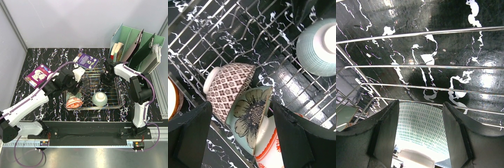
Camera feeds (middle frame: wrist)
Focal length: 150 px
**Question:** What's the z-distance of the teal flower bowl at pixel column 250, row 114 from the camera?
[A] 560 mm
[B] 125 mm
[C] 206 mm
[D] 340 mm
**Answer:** C

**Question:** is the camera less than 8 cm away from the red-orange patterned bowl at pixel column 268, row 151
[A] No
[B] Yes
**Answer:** A

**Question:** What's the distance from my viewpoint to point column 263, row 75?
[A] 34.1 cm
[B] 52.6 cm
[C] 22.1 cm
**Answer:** A

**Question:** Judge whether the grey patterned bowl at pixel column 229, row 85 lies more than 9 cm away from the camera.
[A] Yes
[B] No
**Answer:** A

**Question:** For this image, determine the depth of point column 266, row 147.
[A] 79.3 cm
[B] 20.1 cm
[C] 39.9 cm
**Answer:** B

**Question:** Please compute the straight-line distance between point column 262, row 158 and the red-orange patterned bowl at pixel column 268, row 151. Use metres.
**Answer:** 0.015 m

